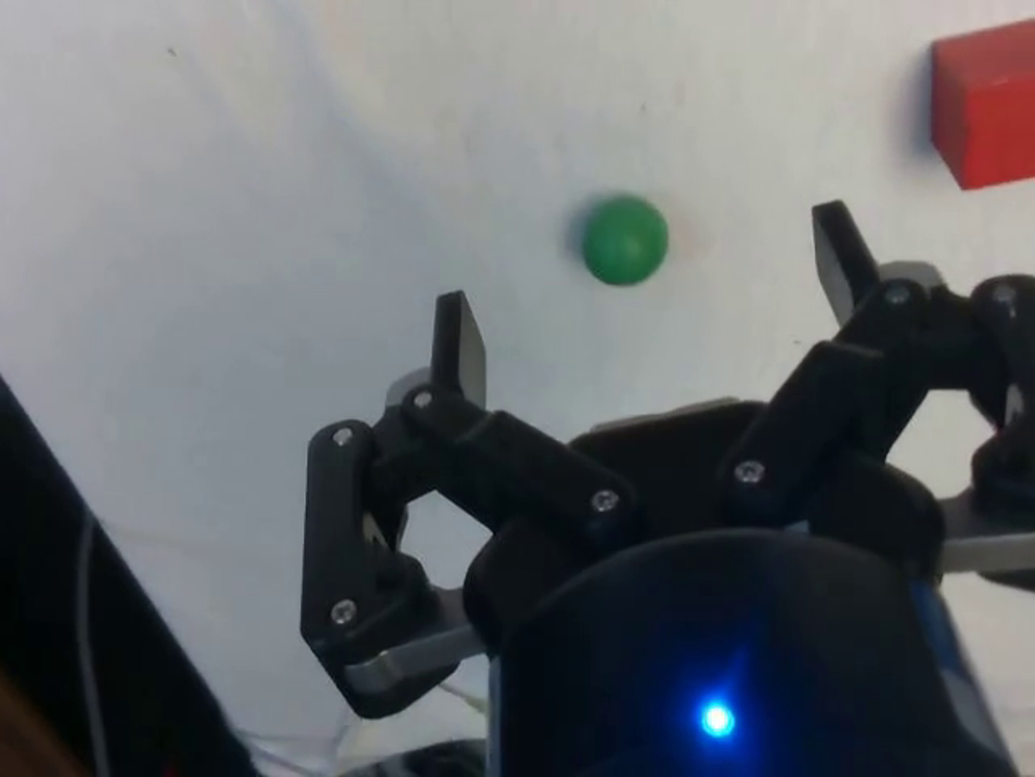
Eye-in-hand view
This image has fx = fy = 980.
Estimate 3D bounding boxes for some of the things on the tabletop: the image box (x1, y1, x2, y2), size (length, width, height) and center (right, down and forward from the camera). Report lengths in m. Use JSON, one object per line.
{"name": "green ball", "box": [582, 196, 668, 285], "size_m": [0.037, 0.033, 0.042], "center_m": [0.050, -0.077, 0.467]}

